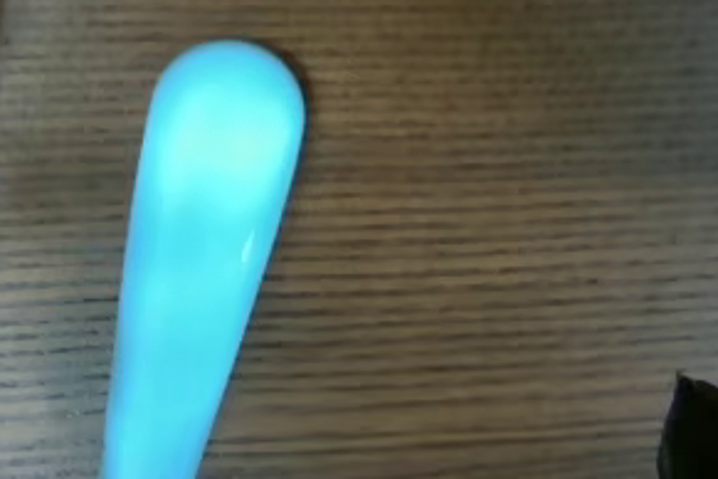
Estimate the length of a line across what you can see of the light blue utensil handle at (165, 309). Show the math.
Real size ≈ 2.0 cm
Opposite edges: (119, 301), (246, 324)
Size in the image = sqrt((246 - 119)^2 + (324 - 301)^2) = 129 px
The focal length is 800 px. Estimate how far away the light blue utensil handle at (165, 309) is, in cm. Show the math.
Depth = focal length * real size / size in the image = 800 * 2.0 / 129 = 12.4 cm
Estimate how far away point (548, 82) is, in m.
0.125
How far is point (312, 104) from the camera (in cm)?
12.4
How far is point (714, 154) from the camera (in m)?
0.129
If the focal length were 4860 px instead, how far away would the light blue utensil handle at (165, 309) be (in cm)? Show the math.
Depth = focal length * real size / size in the image = 4860 * 2.0 / 129 = 75.3 cm
